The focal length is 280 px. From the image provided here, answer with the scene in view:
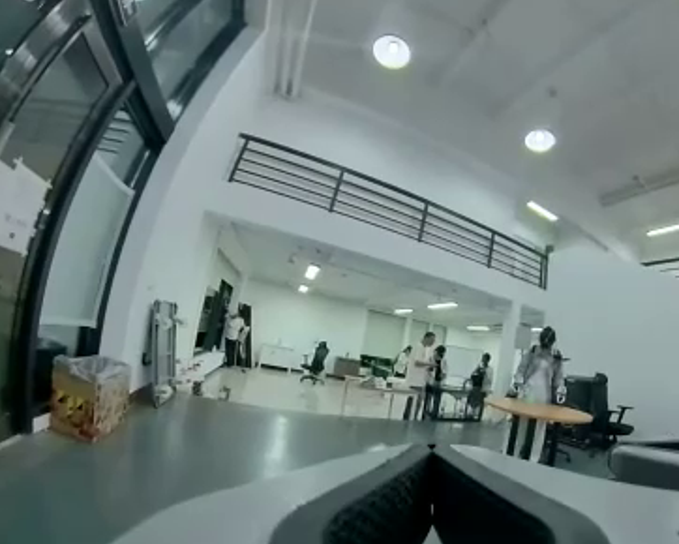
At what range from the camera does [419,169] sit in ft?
16.779

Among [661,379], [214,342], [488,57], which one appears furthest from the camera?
[214,342]

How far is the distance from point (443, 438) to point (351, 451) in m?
1.589

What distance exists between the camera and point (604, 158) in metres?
4.416

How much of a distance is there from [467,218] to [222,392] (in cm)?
520.7

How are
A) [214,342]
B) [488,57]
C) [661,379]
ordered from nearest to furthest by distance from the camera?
[661,379], [488,57], [214,342]

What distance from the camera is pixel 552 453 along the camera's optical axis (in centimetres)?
176.6

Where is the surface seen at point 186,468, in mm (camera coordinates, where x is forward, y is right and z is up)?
(1740, -1173, -1316)

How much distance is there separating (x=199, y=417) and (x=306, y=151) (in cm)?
405.7

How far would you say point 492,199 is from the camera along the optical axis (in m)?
5.426

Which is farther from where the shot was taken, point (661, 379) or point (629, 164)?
point (629, 164)

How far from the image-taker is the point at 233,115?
12.522 feet

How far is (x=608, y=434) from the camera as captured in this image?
2.259 m

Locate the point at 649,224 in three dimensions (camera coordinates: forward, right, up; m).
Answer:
(5.250, 9.058, 1.854)

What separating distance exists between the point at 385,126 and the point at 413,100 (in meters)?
0.715

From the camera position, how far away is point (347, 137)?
493.2 cm

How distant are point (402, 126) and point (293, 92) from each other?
2049 mm

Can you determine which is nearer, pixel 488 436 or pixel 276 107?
pixel 488 436

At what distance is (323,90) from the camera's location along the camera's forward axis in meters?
4.910

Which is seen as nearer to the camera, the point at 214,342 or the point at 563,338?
the point at 563,338

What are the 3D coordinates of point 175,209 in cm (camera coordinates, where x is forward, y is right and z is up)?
(311.9, -181.8, 69.9)

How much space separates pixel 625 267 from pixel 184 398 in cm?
715.5

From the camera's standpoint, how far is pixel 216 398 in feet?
12.471
